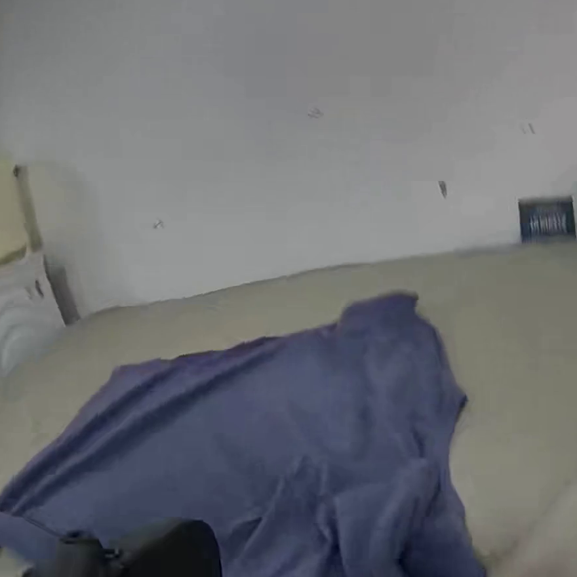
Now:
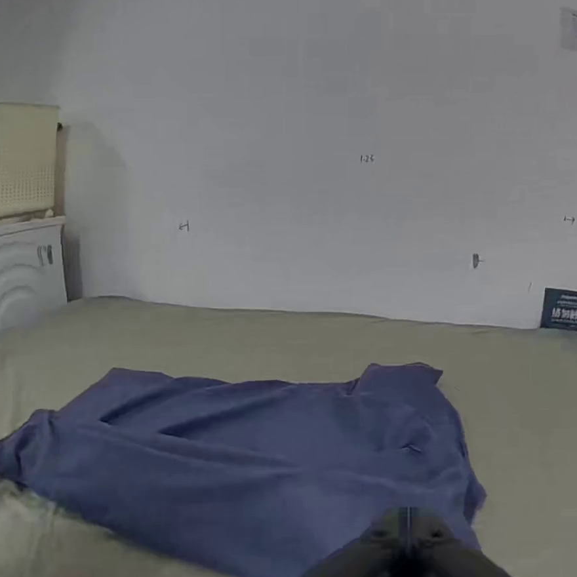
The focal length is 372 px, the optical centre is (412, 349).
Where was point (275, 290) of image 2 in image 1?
[256, 261]
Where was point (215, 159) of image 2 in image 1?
[169, 153]
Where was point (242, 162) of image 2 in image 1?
[196, 149]
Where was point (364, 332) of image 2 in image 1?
[346, 279]
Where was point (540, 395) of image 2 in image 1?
[519, 301]
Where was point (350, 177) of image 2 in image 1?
[302, 136]
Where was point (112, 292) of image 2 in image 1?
[106, 305]
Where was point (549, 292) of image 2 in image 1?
[522, 206]
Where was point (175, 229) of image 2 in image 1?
[149, 230]
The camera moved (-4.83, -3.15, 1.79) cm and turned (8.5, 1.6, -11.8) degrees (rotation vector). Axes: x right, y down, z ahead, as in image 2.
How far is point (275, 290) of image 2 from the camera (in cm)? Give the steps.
In image 1: (256, 261)
Lens distortion: too large to triangulate
Depth ≈ 112.6 cm
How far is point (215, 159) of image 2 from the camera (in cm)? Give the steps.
In image 1: (169, 153)
Lens distortion: too large to triangulate
Depth ≈ 100.4 cm
